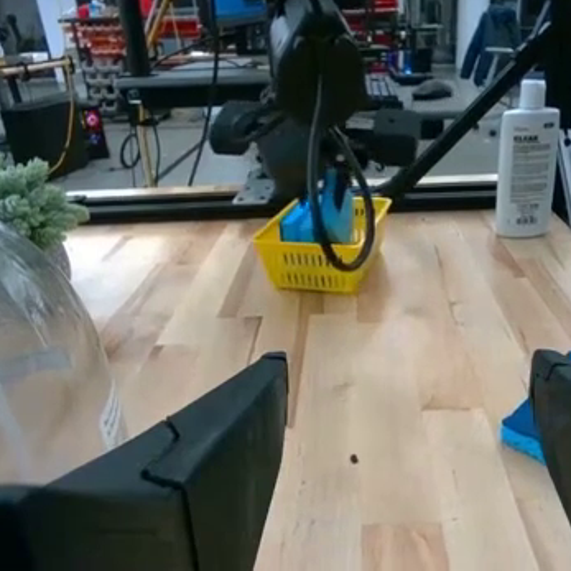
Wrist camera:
Starting a slow upward pan at the bottom of the picture, which would a viewer see before the other: the white bottle at [525, 153] or the blue sponge at [520, 436]?
The blue sponge.
Suppose a radar at the camera lens pinged once. Would the echo off the blue sponge at [520, 436] arrive before the echo off the white bottle at [525, 153]?
Yes.
Raising the minimum range of a depth filter until one of the white bottle at [525, 153] or the blue sponge at [520, 436] is dropped, which goes first?
The blue sponge.
